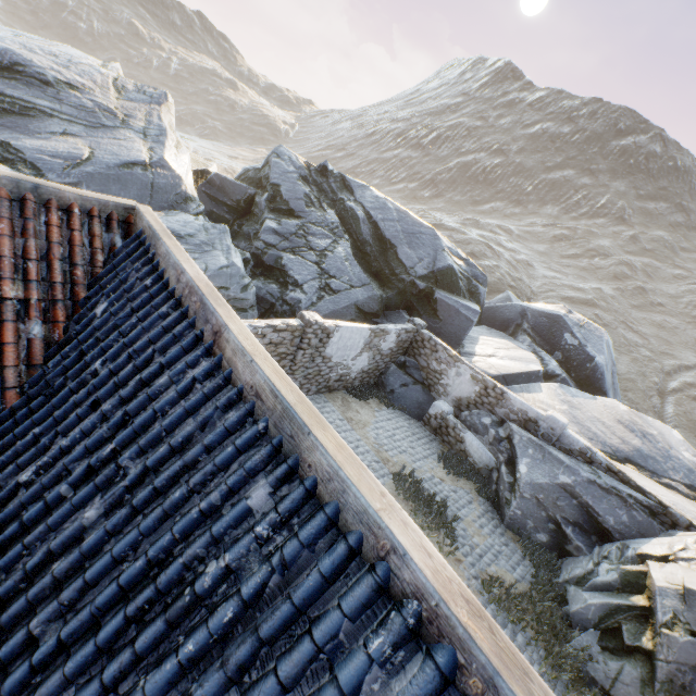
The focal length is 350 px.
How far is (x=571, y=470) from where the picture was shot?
10.9m

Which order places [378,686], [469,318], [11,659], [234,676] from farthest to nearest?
[469,318], [11,659], [234,676], [378,686]

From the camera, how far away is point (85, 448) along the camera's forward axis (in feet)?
8.57

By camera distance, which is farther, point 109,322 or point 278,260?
point 278,260

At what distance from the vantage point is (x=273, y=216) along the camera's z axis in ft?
55.6

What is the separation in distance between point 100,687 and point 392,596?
155cm

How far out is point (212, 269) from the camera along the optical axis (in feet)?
40.8

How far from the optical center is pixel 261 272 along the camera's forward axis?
15.6 m

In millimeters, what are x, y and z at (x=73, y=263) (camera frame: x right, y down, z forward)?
(-2976, -913, 3771)

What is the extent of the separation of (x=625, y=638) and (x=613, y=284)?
171 feet

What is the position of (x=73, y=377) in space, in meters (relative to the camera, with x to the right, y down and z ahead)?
(-2.50, 0.27, 3.17)

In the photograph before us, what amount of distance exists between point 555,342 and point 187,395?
21.8 m

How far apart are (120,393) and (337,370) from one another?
34.1ft

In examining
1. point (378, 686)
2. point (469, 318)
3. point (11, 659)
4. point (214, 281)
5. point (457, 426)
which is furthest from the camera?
point (469, 318)

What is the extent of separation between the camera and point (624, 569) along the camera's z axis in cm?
887

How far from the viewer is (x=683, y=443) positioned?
16.0m

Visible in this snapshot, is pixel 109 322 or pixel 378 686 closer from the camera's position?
pixel 378 686

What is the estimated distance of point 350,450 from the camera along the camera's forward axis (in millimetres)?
1953

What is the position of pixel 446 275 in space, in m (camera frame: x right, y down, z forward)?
(5.19, -3.82, 18.36)

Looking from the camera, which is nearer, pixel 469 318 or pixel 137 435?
pixel 137 435

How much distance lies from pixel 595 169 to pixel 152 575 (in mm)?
95756

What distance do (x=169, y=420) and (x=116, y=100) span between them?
20.4 metres

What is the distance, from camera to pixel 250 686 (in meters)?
1.54
